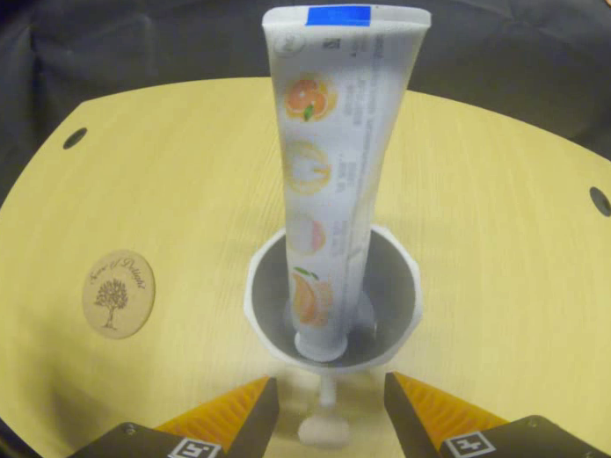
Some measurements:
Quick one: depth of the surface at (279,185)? Roughly 26 cm.
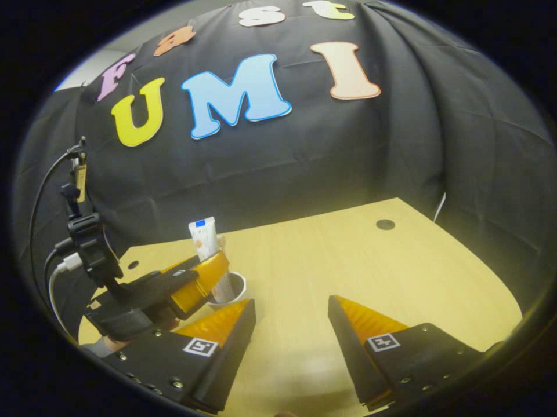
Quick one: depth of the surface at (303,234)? Roughly 50 cm.
